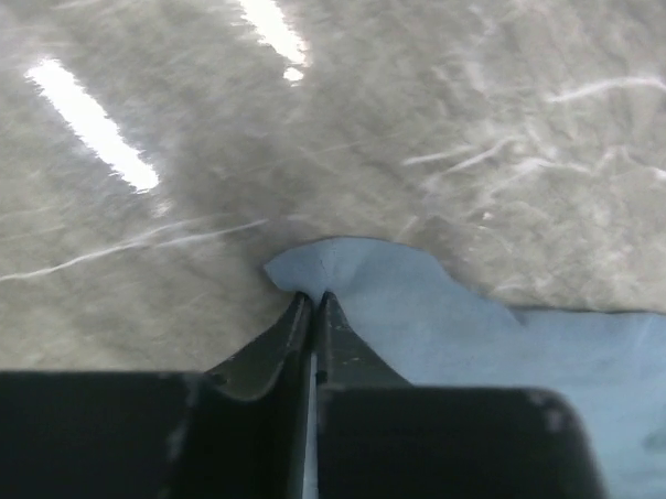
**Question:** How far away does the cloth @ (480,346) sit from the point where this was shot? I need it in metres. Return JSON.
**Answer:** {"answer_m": 0.18}

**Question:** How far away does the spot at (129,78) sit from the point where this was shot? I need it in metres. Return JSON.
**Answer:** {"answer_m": 0.12}

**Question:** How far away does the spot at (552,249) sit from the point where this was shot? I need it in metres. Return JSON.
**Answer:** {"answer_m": 0.17}

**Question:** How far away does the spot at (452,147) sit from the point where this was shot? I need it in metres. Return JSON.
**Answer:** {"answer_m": 0.14}

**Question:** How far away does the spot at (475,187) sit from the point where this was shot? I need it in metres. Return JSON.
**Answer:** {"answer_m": 0.15}

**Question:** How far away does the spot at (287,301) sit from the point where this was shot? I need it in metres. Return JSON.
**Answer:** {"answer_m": 0.15}

